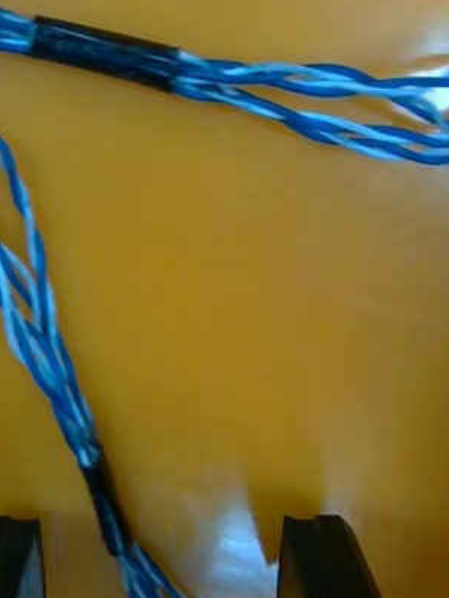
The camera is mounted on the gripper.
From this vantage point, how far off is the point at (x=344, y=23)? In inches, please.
3.2 in
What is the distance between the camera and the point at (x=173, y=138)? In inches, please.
3.3 in
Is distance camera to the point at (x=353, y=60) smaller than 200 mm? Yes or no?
yes
